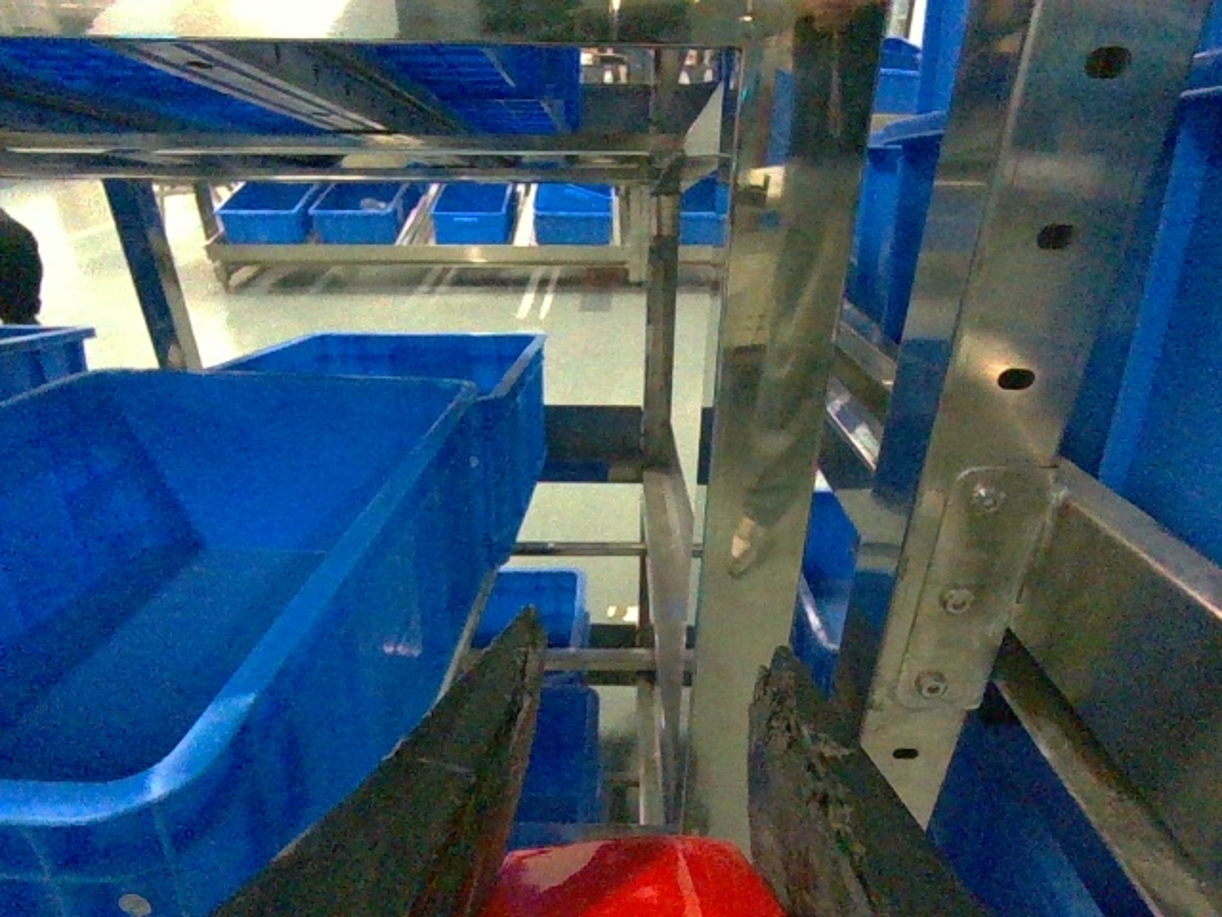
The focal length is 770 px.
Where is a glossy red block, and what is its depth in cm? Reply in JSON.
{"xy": [631, 881], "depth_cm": 7.8}
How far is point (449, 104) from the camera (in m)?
0.586
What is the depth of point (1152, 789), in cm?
23.6
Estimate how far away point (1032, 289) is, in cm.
24.9
